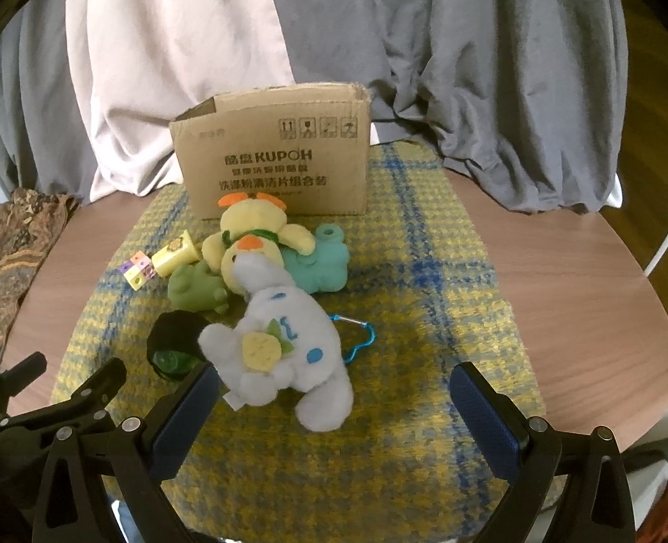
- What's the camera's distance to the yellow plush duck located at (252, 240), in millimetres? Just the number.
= 234
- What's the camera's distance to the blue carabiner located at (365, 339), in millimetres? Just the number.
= 232
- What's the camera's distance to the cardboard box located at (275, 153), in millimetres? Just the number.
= 287
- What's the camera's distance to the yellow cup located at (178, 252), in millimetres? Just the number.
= 278
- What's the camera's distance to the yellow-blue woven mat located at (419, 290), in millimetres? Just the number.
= 267
